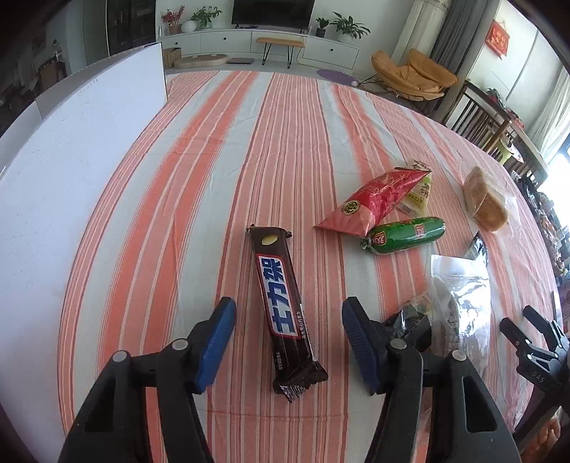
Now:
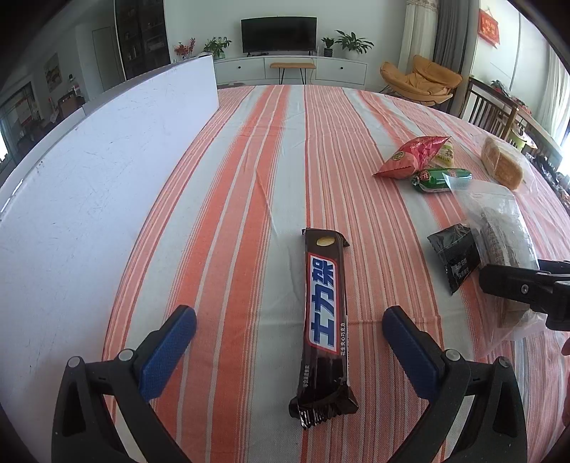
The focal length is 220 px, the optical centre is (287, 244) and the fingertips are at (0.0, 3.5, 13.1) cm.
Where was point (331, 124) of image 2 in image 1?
[284, 136]
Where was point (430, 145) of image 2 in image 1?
[401, 187]
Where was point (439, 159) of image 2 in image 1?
[410, 198]
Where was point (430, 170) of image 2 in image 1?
[391, 225]
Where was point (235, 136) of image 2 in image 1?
[167, 153]
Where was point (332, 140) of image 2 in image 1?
[277, 163]
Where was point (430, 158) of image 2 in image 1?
[397, 202]
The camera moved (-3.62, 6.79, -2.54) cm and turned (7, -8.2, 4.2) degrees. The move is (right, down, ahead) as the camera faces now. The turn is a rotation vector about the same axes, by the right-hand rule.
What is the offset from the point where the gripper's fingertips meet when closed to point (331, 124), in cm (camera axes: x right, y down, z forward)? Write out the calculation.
Same point in image 1: (284, 136)
Lens distortion: too large to triangulate
Estimated depth ≈ 25.3 cm
Right of the camera ≈ 5.7 cm
Down from the camera ≈ -15.7 cm
From the fingertips = (right, down, depth) − fingertips = (5.7, -15.7, 25.3) − (0.0, 3.5, 13.1) = (5.7, -19.2, 12.2) cm
Between the fingers? no
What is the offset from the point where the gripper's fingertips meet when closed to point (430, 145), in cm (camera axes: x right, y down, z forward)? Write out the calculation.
Same point in image 1: (401, 187)
Lens distortion: too large to triangulate
Estimated depth ≈ 17.7 cm
Right of the camera ≈ 15.0 cm
Down from the camera ≈ -10.4 cm
From the fingertips = (right, down, depth) − fingertips = (15.0, -10.4, 17.7) − (0.0, 3.5, 13.1) = (15.0, -13.9, 4.6) cm
Between the fingers? no
